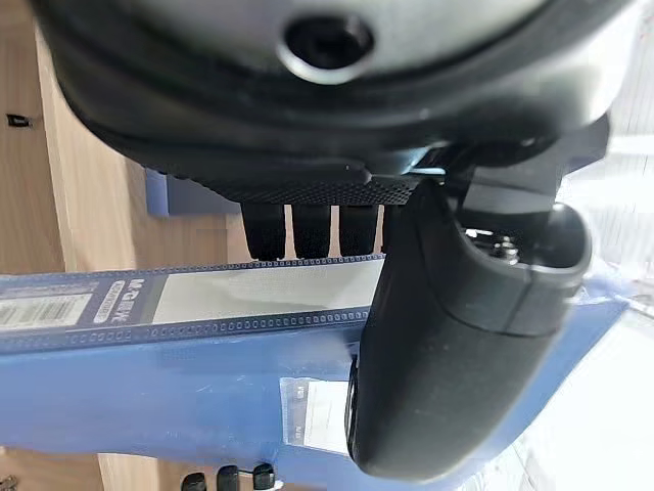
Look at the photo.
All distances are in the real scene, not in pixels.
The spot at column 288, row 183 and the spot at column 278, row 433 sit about 4 inches from each other.
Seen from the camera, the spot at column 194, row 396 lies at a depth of 5 inches.
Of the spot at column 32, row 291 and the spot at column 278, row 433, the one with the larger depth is the spot at column 278, row 433.
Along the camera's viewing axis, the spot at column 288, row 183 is 3 inches out.
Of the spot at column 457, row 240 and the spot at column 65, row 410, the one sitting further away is the spot at column 65, row 410.
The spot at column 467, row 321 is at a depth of 2 inches.
